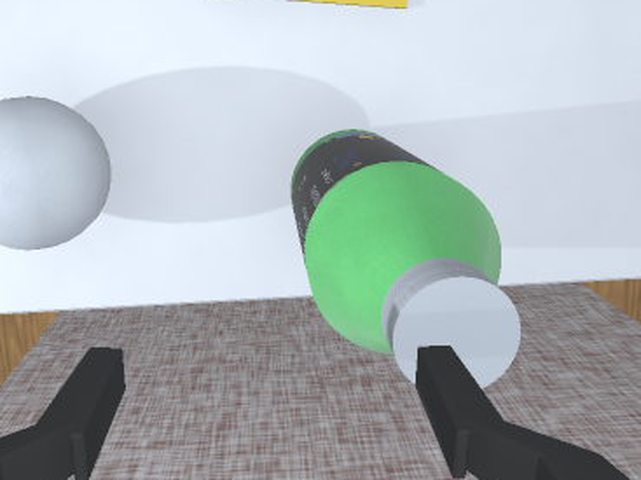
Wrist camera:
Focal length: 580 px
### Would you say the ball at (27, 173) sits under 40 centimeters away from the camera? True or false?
True.

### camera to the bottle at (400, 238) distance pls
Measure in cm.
15.9 centimeters.

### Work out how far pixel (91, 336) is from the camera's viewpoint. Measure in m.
0.978 meters.

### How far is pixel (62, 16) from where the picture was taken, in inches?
10.1 inches.

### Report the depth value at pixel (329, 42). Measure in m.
0.273 meters.

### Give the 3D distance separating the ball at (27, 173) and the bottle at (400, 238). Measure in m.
0.147 meters.

